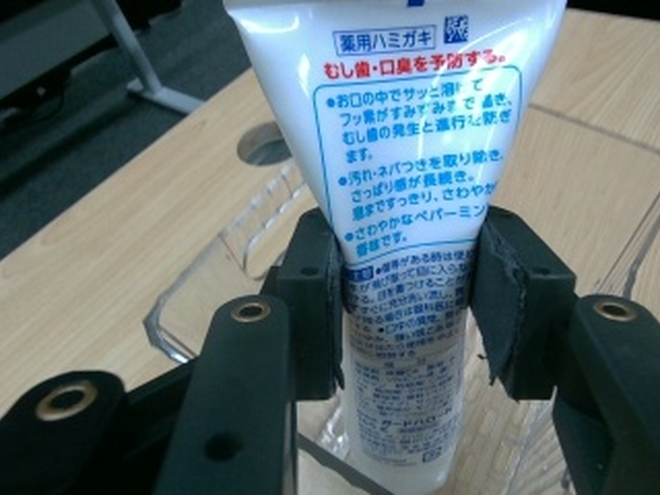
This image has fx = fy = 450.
Tell me the distance between the tube seen at 405,155 and the spot at pixel 314,378. Measure in inches.
1.8 in.
Please verify whether the lens is less than 4 in from the spot at pixel 454,118. Answer yes or no.
Yes.
Estimate how far from the lens the spot at pixel 489,133 is. Measure in inches.
3.3 in.
Give the depth of the spot at pixel 632,388 relative to the camera. Measure in inches.
2.1 in.
The tube seen at 405,155 — depth (inches)?
3.4 in.
